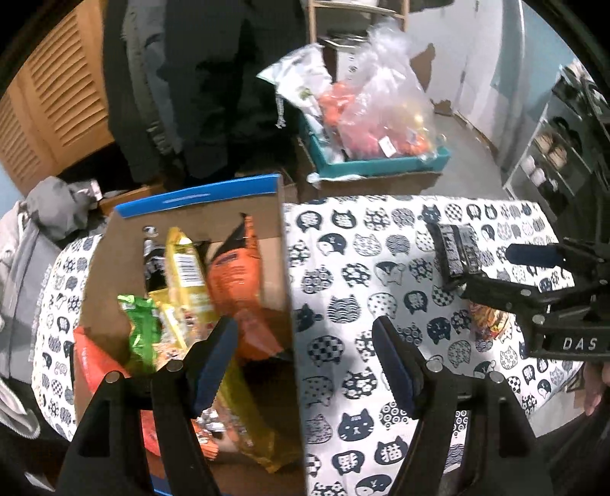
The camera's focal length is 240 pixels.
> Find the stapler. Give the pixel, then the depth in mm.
I don't see the stapler anywhere in the frame.
> Is there a snack box in this image?
yep
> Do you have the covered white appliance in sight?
nope
